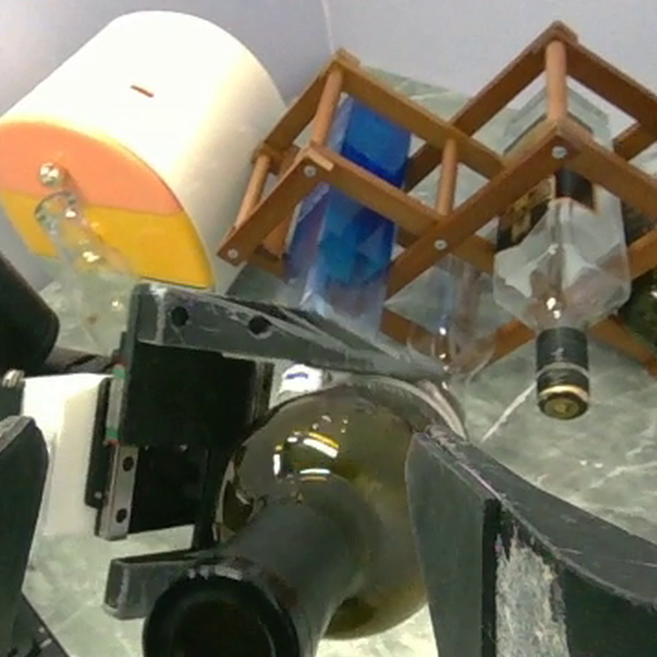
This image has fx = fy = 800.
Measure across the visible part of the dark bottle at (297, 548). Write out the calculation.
Real size ≈ 7.0 cm
Edges: (220, 506), (416, 612)
Size in pixels = √((416 - 220)² + (612 - 506)²) = 223 px
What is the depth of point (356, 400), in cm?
25.2
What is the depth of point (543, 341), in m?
0.47
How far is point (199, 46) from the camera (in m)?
0.67
